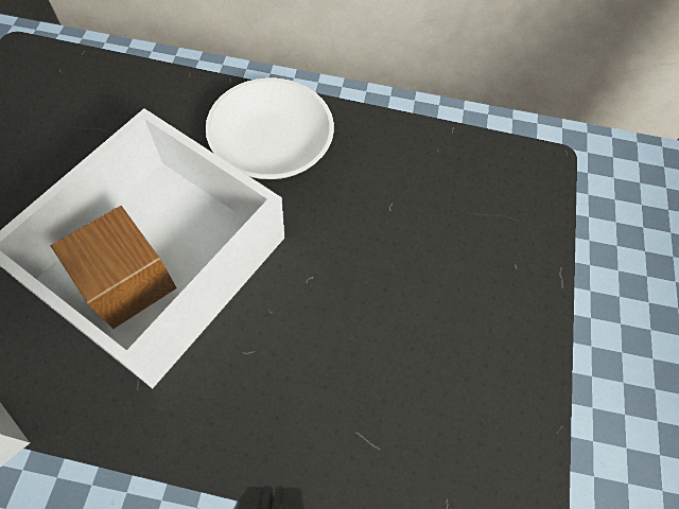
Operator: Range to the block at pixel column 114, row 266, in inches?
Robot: 11.3 in, roughly.
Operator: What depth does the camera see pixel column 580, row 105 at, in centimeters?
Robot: The camera is 82.3 cm from pixel column 580, row 105.
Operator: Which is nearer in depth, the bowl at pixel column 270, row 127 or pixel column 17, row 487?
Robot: Pixel column 17, row 487 is closer to the camera.
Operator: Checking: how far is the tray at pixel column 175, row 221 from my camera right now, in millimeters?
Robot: It's roughly 351 mm from the lens.
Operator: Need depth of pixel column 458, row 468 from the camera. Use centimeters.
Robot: 29.6 cm, roughly.
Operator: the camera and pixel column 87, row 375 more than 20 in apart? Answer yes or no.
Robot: No.
